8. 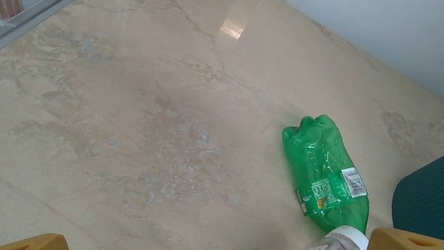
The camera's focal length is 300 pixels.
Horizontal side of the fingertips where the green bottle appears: right
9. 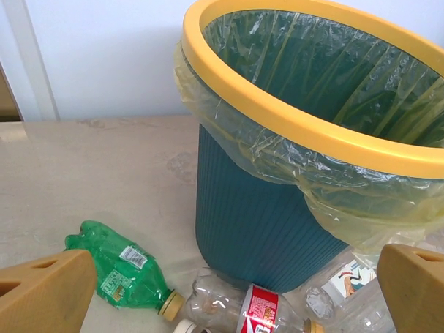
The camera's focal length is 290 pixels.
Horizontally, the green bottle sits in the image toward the left.
